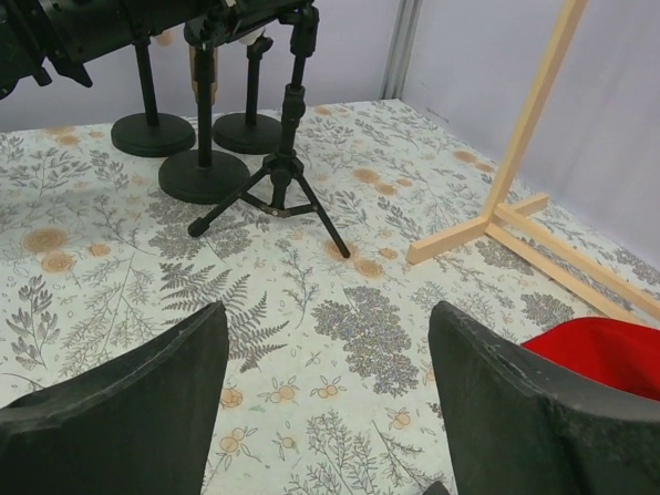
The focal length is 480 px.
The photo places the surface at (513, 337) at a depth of 0.463 meters.
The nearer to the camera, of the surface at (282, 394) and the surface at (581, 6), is the surface at (282, 394).
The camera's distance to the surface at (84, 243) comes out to 0.481 meters.
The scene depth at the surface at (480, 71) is 0.794 meters.
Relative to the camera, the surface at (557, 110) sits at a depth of 0.696 meters.
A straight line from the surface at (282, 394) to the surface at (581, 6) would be 0.442 meters long.
